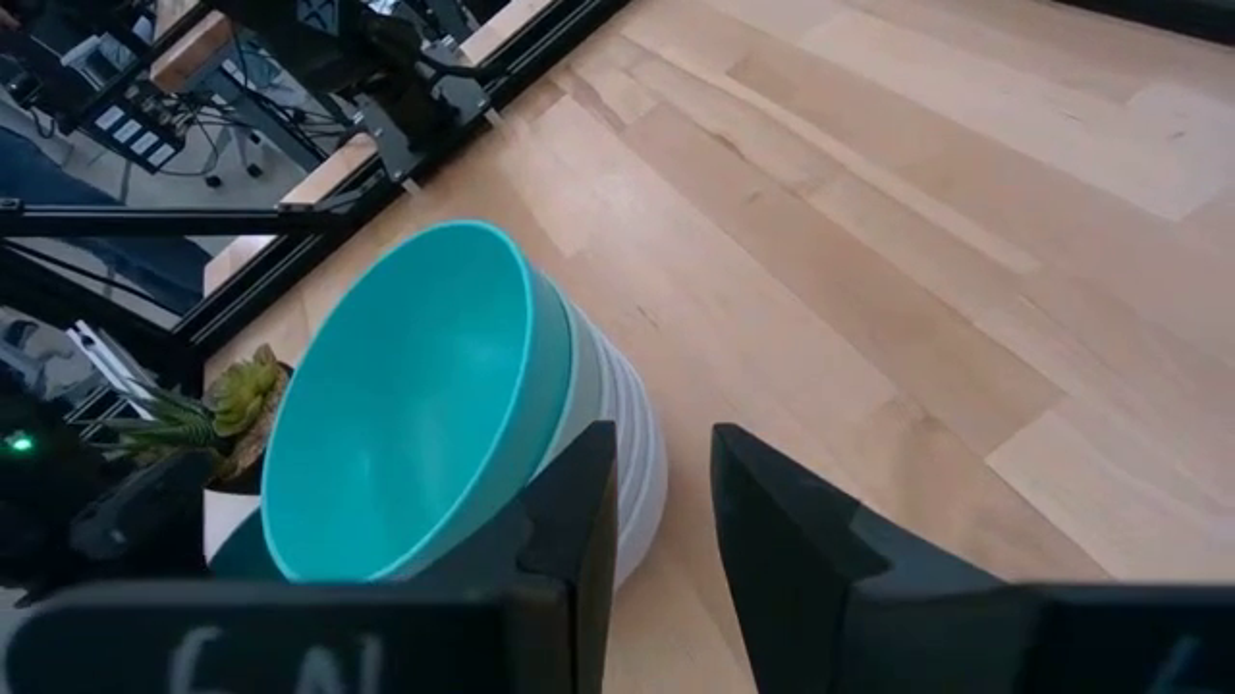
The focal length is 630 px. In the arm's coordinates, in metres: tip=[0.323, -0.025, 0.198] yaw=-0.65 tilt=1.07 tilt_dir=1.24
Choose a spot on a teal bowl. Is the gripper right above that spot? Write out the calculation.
Teal bowl: pixel (427, 392)
Going straight down, the gripper lands at: (881, 641)
Error right in the picture ≈ -0.159 m
Error up in the picture ≈ 0.102 m
Picture right, in the arm's axes = (cos(yaw), sin(yaw)) = (cos(-0.65), sin(-0.65)) = (0.796, -0.605)
Picture up, in the arm's axes = (-sin(yaw), cos(yaw)) = (0.605, 0.796)
Move = error right * picture right + error up * picture up = -0.159 * (0.796, -0.605) + 0.102 * (0.605, 0.796) = (-0.065, 0.177) m
Goal = tip + move = (0.323, -0.025) + (-0.065, 0.177) = (0.258, 0.152) m
Length of the move = sqrt((-0.065)^2 + 0.177^2) = 0.189 m
Lined up (within 0.02 m)? 0.189 >= 0.02, so no
